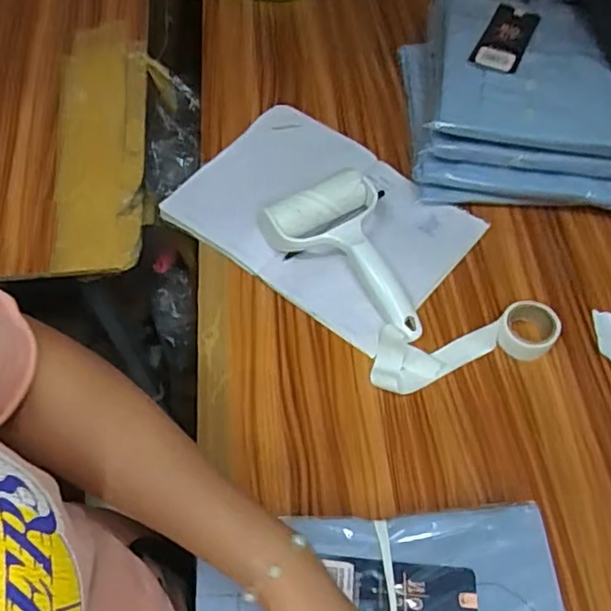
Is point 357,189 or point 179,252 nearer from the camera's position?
point 357,189

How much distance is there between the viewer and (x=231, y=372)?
0.545 m

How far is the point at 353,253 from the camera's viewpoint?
560mm

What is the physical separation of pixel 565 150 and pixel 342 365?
0.292m

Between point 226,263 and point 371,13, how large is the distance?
0.507 metres

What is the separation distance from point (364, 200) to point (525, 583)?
0.381 meters

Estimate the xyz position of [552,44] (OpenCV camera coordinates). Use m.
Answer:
(0.251, -0.262, 0.655)

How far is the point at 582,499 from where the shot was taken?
0.491m

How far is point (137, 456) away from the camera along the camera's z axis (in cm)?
33.0

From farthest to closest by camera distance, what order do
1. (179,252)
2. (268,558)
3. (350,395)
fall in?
(179,252), (350,395), (268,558)

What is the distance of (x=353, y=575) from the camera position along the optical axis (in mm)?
400

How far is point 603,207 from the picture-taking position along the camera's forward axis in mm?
631

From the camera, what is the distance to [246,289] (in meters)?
0.598

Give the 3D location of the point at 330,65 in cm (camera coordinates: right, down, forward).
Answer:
(3.7, -37.2, 99.1)

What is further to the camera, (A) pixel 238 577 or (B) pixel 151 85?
(B) pixel 151 85

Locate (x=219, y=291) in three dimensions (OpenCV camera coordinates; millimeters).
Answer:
(-86, -12, 600)

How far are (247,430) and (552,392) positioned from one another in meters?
0.275

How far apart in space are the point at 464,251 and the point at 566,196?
0.374ft

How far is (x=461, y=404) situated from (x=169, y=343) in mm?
453

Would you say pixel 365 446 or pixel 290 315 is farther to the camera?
pixel 290 315

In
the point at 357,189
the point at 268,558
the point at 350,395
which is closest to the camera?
the point at 268,558

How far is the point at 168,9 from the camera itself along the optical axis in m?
1.273

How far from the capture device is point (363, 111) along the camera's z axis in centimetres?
105.3
